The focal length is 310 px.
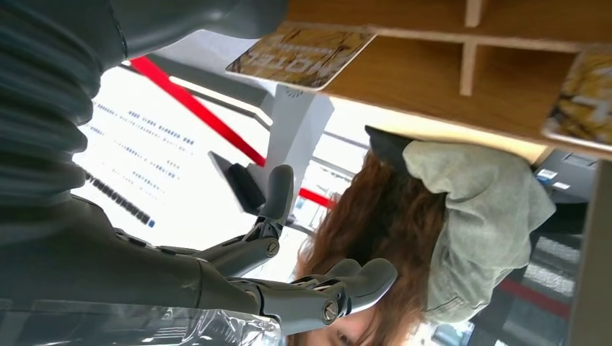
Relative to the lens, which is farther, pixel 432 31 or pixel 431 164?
pixel 431 164

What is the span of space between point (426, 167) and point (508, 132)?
1.325ft

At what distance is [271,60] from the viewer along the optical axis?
0.418 feet

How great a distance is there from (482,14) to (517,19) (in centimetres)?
1.0

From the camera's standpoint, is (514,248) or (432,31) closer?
(432,31)

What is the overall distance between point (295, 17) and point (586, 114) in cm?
11.4

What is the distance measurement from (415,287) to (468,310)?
0.087 m

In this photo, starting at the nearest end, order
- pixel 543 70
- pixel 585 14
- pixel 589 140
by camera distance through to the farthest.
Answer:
1. pixel 589 140
2. pixel 585 14
3. pixel 543 70

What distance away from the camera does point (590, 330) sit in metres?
0.128

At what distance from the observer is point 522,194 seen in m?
0.416

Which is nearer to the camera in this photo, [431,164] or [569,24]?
[569,24]

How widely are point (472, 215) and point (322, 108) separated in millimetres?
920

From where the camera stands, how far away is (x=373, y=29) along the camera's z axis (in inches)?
4.64

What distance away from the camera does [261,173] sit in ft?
3.988

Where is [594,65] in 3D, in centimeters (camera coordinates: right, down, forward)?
(7.5, -2.9, 8.0)

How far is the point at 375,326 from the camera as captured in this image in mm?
550

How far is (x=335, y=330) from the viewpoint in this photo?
548mm

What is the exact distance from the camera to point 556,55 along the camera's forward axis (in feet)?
0.362

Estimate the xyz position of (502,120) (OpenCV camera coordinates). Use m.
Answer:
(0.070, -0.020, 0.109)

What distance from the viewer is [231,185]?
1.077m

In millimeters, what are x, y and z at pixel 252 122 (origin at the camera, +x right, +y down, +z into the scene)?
(-468, -475, 2717)

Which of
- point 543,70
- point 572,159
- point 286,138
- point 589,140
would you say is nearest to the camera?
point 589,140

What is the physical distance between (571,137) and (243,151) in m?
1.157
